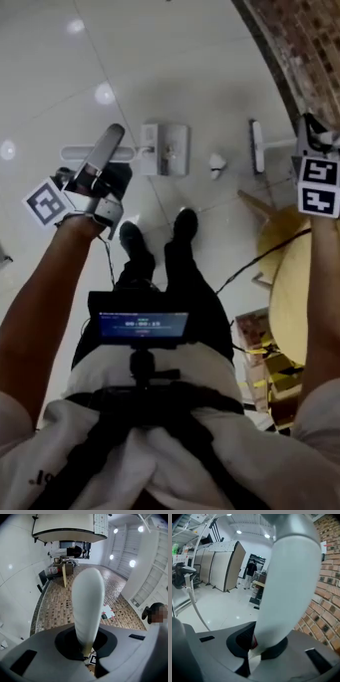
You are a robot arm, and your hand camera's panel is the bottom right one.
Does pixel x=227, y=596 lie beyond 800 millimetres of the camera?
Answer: yes
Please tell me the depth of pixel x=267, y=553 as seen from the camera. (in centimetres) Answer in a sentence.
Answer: From the viewpoint of this photo, pixel x=267, y=553 is 452.7 centimetres away.
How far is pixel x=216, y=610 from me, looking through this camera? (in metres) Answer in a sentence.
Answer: Pixel x=216, y=610 sits 0.930 metres from the camera.
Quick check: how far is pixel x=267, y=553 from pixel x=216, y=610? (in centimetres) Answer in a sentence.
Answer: The distance of pixel x=267, y=553 from pixel x=216, y=610 is about 686.1 centimetres.
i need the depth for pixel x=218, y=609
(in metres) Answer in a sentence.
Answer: Relative to the camera, pixel x=218, y=609 sits at a depth of 0.969 metres.
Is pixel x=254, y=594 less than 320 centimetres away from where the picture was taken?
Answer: yes
